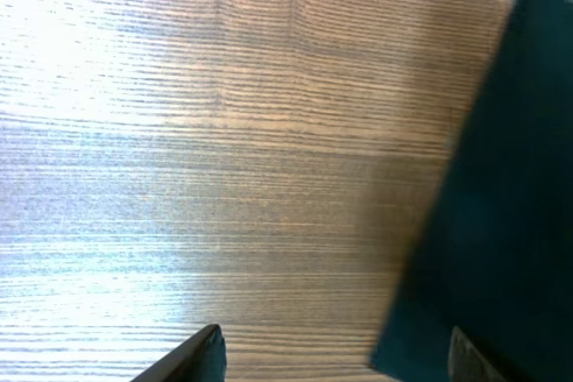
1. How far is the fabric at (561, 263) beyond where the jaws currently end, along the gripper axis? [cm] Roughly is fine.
15
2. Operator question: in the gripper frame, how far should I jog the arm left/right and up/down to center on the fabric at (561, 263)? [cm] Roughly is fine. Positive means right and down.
[16, 8]
